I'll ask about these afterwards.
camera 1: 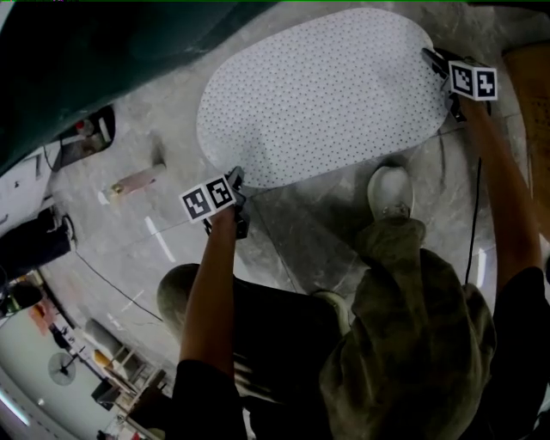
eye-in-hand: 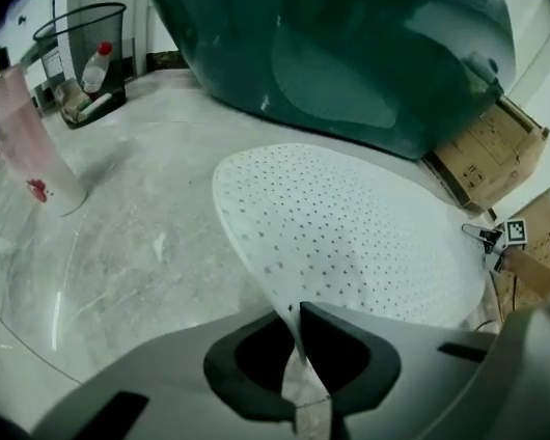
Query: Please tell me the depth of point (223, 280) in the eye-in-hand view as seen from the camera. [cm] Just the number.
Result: 14.0
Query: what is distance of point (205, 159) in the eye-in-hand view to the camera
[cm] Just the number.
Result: 22.7
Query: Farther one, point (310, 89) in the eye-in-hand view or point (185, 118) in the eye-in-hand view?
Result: point (185, 118) in the eye-in-hand view
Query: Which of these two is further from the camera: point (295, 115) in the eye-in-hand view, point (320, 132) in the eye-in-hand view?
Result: point (320, 132) in the eye-in-hand view
